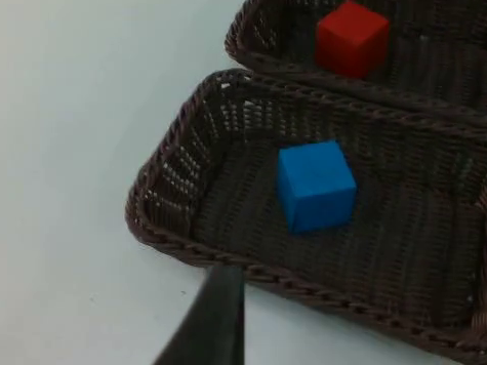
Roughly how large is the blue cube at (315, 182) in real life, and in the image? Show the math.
Real span ≈ 6.9 cm
Edges: (308, 145), (324, 227)
Apparent span = √((324 − 308)² + (227 − 145)²) = 84 px
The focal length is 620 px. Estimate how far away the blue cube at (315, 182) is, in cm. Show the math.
Distance from the camera = focal length × real span ÷ apparent span = 620 × 6.9 ÷ 84 = 50.9 cm
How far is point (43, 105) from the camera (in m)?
0.64
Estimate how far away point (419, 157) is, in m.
0.53
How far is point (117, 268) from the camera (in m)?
0.51
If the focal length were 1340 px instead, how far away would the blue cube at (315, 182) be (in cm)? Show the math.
Distance from the camera = focal length × real span ÷ apparent span = 1340 × 6.9 ÷ 84 = 110.1 cm
